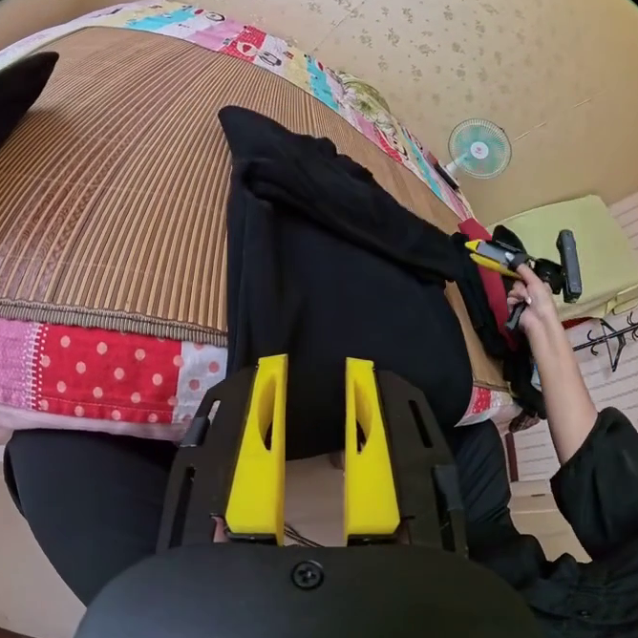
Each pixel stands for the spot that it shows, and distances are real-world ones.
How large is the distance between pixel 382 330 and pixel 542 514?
6.517 feet

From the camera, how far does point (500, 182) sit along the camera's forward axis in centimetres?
176.5

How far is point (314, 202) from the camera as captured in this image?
0.341 meters

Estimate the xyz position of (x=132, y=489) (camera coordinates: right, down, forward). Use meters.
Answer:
(-0.140, 0.119, 0.143)

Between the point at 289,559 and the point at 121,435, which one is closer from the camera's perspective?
the point at 289,559

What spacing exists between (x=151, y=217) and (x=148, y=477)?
226 millimetres

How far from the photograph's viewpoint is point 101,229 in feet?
0.608

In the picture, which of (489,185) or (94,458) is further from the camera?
(489,185)

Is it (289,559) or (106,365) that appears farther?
(106,365)

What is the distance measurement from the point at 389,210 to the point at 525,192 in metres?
2.337

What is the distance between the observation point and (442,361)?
0.420 metres

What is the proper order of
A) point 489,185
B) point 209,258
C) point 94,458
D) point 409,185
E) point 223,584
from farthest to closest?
point 489,185
point 409,185
point 209,258
point 94,458
point 223,584

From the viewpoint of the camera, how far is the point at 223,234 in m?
0.262

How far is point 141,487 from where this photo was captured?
149mm

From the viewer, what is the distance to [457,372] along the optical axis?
1.443 feet

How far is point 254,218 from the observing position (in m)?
0.264

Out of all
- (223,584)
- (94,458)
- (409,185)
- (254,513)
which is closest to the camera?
(223,584)

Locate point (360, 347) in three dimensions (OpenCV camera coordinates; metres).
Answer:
(0.047, 0.031, 0.300)

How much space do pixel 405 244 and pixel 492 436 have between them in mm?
499

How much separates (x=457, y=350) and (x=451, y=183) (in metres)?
1.462

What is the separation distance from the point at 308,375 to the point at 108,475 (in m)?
0.190

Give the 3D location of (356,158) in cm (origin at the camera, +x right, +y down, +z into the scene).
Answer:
(9.7, -42.7, 65.1)

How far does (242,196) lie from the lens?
26.9 cm
